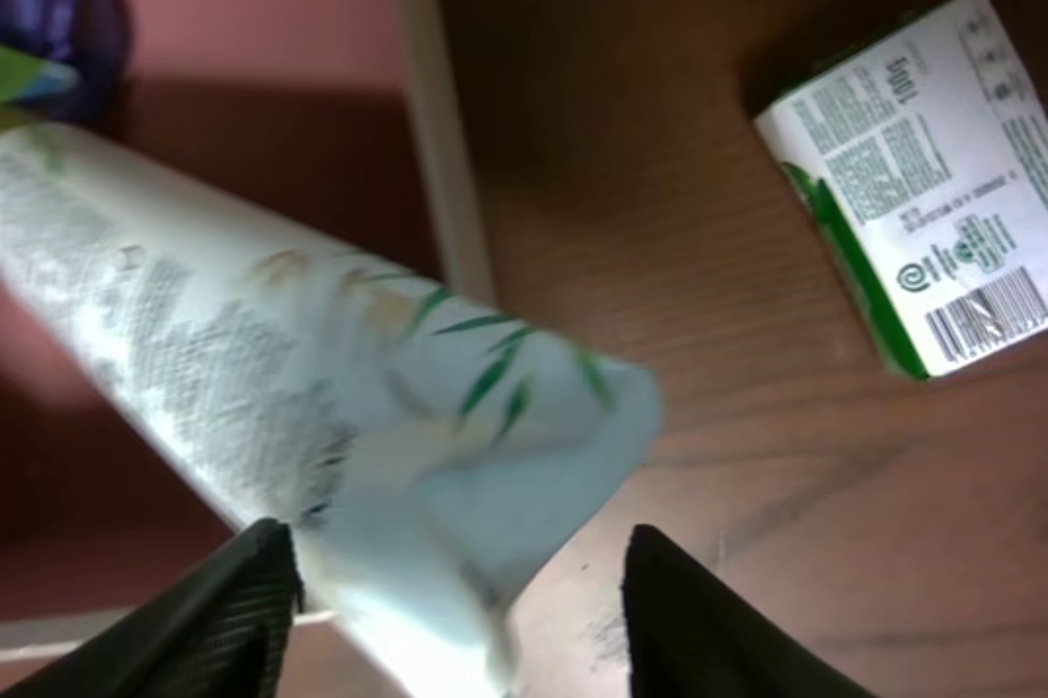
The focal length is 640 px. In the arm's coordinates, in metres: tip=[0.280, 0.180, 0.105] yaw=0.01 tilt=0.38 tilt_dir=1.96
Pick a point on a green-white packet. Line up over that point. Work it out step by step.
Green-white packet: pixel (912, 139)
Going straight down, the gripper lands at: (450, 576)
Gap right in the image ≈ 0.104 m
Gap up in the image ≈ 0.082 m
Image right, in the arm's axes = (cos(yaw), sin(yaw)) = (cos(0.01), sin(0.01)) = (1.000, 0.010)
Image up, in the arm's axes = (-sin(yaw), cos(yaw)) = (-0.010, 1.000)
Move = gap right · image right + gap up · image up = 0.104 · (1.000, 0.010) + 0.082 · (-0.010, 1.000) = (0.103, 0.083) m
Goal = tip + move = (0.280, 0.180) + (0.103, 0.083) = (0.383, 0.263) m
Distance to move = √(0.103² + 0.083²) = 0.132 m
Lined up already (within 0.02 m)? 0.132 ≥ 0.02, so no
